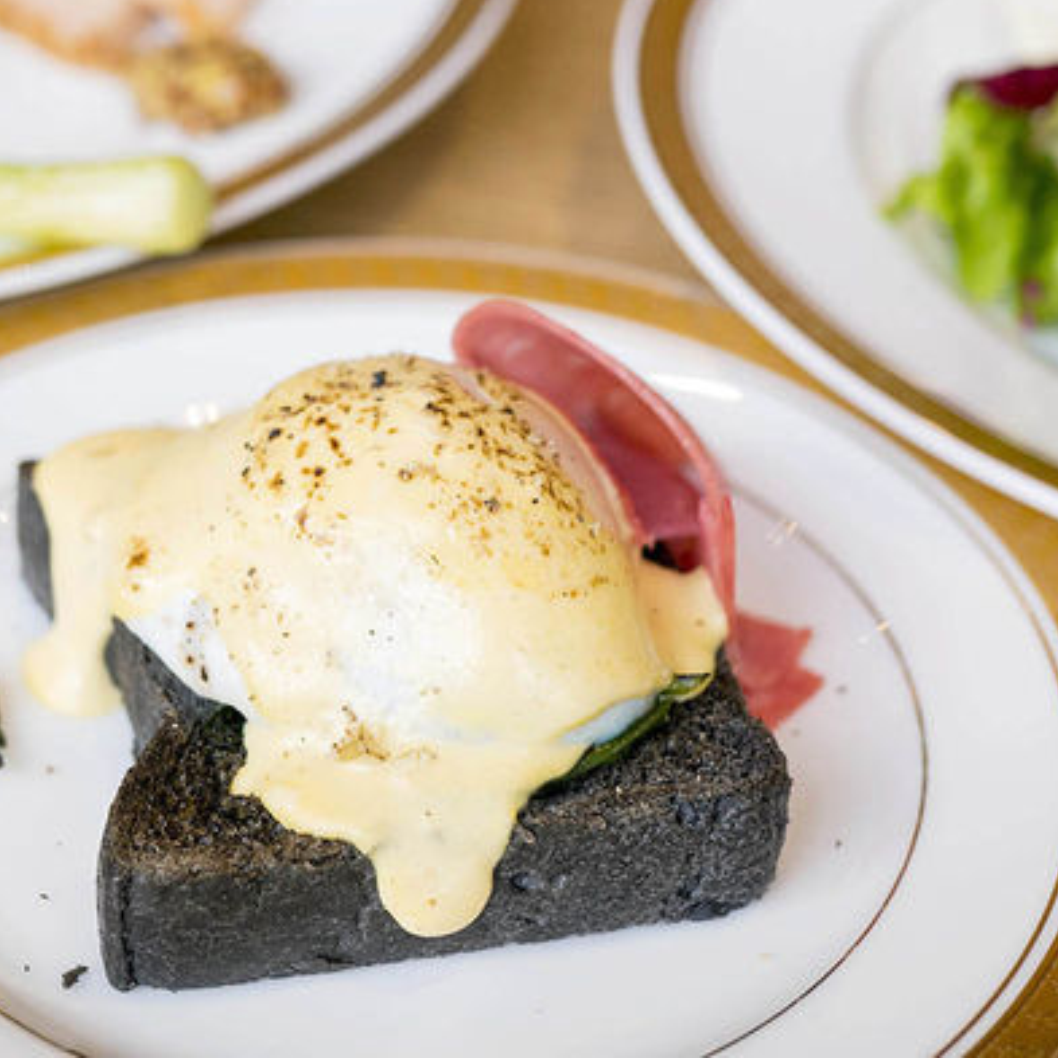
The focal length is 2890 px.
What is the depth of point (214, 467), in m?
0.415
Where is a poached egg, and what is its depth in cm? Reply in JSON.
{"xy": [375, 604], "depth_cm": 39.5}
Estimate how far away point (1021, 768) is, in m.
0.411
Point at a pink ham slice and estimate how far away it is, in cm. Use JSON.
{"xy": [647, 477], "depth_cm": 42.7}
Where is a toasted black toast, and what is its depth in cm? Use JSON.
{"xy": [327, 889], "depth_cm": 38.8}
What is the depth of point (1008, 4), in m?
0.585
